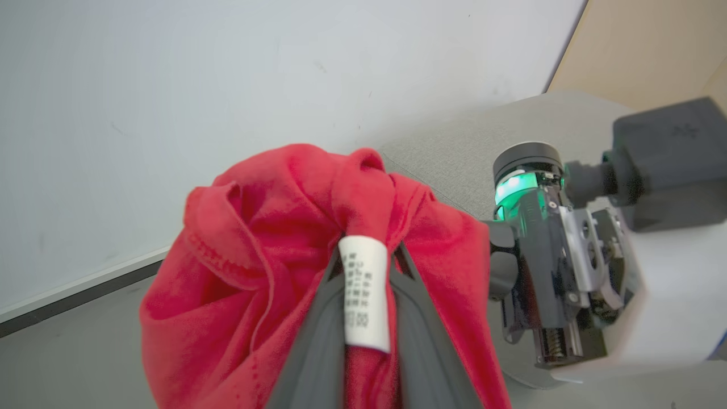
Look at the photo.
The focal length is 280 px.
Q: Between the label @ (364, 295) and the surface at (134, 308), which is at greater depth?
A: surface at (134, 308)
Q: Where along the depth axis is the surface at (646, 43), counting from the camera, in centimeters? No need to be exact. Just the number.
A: 107
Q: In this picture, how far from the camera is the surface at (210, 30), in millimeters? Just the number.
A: 489
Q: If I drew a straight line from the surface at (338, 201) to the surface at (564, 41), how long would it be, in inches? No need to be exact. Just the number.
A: 73
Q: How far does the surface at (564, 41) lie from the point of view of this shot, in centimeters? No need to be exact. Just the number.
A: 134
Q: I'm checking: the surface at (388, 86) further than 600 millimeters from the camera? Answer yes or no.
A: Yes
